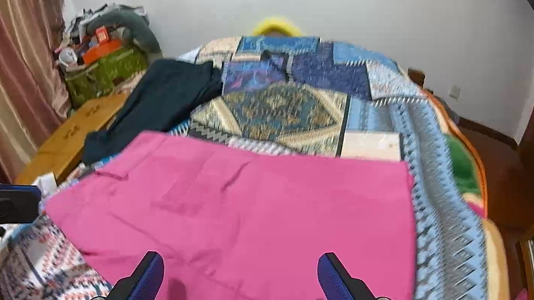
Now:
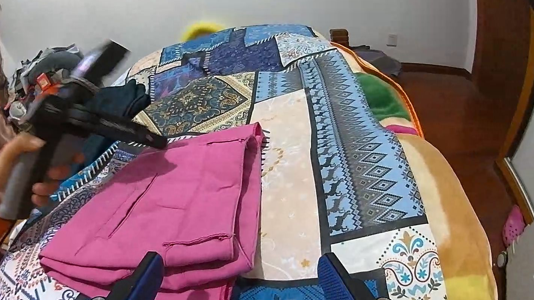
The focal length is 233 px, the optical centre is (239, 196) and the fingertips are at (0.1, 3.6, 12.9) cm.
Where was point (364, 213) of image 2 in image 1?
[447, 292]
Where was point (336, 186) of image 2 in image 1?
[429, 260]
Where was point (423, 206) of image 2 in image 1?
[487, 297]
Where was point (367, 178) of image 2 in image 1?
[454, 259]
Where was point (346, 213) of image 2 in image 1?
[433, 288]
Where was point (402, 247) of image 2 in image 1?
out of view
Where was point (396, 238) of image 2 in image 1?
out of view
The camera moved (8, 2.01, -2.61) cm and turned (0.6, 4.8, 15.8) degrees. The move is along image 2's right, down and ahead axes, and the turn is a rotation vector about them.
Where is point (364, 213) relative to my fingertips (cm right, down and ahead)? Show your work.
Same point in image 1: (447, 292)
Lens distortion: too large to triangulate
Estimated depth ≈ 16.1 cm
Right of the camera ≈ 9.7 cm
Down from the camera ≈ 1.3 cm
Offset = (right, down, depth) - fingertips = (9.7, 1.3, 16.1) - (0.1, 3.6, 12.9) = (9.6, -2.3, 3.2) cm
Would the fingertips close on that exact spot? no
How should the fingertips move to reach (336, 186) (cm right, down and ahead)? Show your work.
Same point in image 1: (429, 260)
Lens distortion: too large to triangulate
Estimated depth ≈ 18.8 cm
Right of the camera ≈ 8.4 cm
Down from the camera ≈ -0.9 cm
Offset = (right, down, depth) - fingertips = (8.4, -0.9, 18.8) - (0.1, 3.6, 12.9) = (8.3, -4.5, 5.9) cm
Would the fingertips close on that exact spot? no
